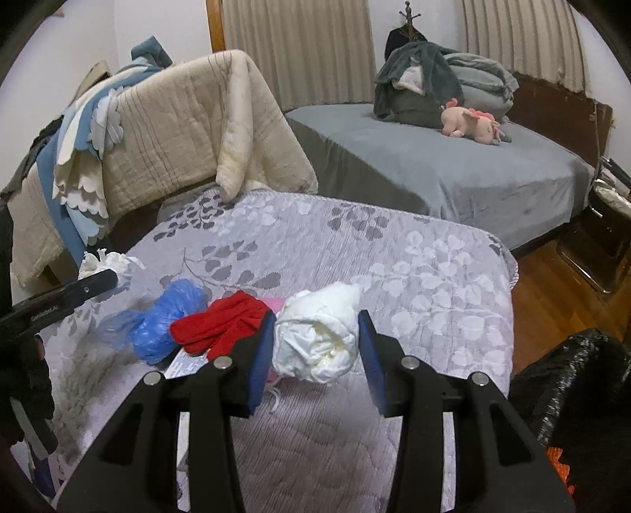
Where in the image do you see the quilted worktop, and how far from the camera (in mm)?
(414, 257), 263 mm

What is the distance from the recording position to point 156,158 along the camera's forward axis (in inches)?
15.51

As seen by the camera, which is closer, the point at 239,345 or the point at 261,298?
the point at 239,345

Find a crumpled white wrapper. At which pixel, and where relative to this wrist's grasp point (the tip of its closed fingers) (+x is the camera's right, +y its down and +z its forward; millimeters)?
[319, 336], offset (0, -3, -27)

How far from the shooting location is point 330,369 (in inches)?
3.95

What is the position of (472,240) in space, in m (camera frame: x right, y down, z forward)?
(0.203, -0.024, 0.268)

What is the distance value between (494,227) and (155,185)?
3.093 ft

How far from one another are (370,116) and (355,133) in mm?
545

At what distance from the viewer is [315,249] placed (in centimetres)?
29.6

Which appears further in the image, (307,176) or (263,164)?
(307,176)

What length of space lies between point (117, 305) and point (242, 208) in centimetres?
26.3

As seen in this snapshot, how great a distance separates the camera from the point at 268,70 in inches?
67.99

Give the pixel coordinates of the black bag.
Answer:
[571, 374]

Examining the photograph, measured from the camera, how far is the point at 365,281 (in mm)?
247

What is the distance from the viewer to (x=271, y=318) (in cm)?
11.3

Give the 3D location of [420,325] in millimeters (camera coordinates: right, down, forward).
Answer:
(93, 60, 198)

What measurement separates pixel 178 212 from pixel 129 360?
32.5 cm

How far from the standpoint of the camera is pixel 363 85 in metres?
2.03

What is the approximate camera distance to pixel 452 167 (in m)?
0.55

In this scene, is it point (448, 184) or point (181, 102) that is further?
point (448, 184)
